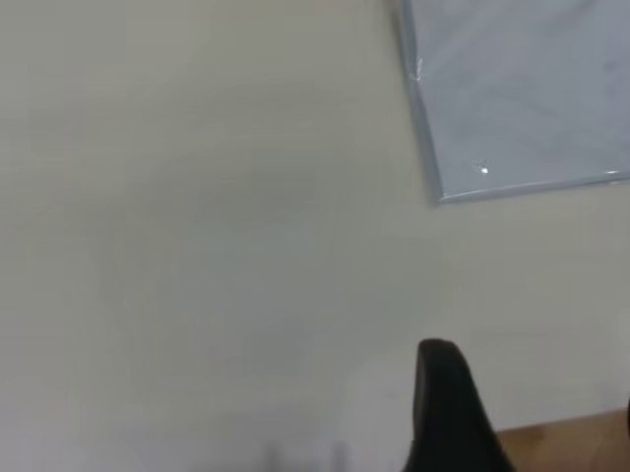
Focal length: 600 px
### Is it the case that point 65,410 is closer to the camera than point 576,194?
Yes

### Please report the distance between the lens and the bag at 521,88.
~56.2 centimeters

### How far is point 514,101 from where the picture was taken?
~55.7 centimeters

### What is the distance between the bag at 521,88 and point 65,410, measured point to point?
~47.4 centimeters

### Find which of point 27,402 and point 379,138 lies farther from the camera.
Point 379,138

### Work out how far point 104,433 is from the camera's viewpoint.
~45.0 centimeters

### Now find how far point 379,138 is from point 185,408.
~28.1 centimeters

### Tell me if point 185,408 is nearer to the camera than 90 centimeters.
Yes

